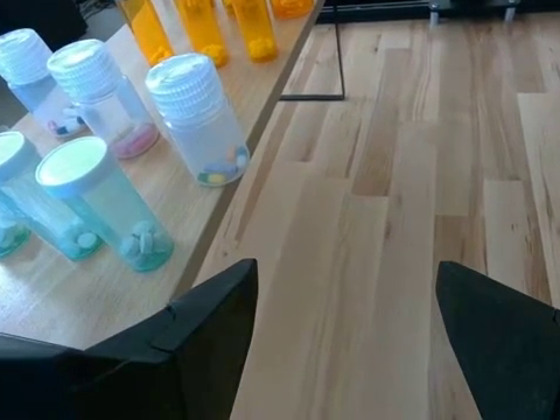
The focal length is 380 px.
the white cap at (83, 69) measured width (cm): 3.1
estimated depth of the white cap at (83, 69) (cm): 19.4
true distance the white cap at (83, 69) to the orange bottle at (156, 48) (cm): 12.0
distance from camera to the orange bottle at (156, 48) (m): 0.300
